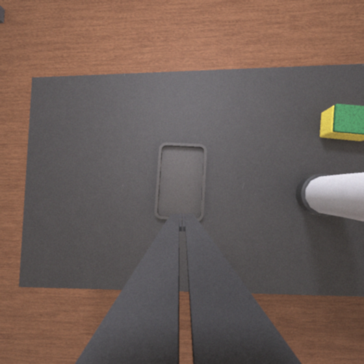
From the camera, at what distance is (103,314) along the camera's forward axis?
0.941 meters

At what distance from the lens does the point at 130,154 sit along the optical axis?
363mm

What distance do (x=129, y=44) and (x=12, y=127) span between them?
3.296ft

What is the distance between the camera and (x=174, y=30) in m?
1.041

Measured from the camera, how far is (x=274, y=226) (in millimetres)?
336

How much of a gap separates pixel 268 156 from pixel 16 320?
1.691m

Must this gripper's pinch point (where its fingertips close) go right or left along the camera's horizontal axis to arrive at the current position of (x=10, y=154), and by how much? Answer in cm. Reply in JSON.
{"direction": "left", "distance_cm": 118.1}

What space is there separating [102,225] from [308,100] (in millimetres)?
561

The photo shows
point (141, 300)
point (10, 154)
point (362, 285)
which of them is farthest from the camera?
point (10, 154)

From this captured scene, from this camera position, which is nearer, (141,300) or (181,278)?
(141,300)

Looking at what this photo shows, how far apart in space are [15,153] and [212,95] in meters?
1.397

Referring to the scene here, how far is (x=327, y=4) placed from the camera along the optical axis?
3.281 feet

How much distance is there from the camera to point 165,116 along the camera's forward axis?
36.5 centimetres

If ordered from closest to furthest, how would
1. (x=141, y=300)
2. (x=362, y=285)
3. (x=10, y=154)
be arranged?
1. (x=141, y=300)
2. (x=362, y=285)
3. (x=10, y=154)

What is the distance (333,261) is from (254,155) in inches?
11.18

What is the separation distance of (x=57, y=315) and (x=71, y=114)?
1275 millimetres

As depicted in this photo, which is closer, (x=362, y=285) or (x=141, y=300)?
(x=141, y=300)

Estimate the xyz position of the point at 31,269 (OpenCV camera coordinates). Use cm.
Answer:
(-35.6, 20.7, 35.7)

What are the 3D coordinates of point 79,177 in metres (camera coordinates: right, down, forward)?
(-0.250, -0.012, 0.366)

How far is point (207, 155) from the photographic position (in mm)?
354

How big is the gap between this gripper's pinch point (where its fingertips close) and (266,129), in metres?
0.335

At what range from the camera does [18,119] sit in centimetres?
105.4

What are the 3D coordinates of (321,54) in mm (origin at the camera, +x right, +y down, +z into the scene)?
(906, -826, 981)

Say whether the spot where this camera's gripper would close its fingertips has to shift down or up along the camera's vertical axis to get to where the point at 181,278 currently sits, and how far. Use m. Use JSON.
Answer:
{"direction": "down", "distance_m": 0.189}

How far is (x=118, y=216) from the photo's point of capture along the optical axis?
35.5cm

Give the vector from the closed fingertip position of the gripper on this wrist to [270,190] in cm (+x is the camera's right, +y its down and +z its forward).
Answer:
(20.0, -0.8, 21.7)
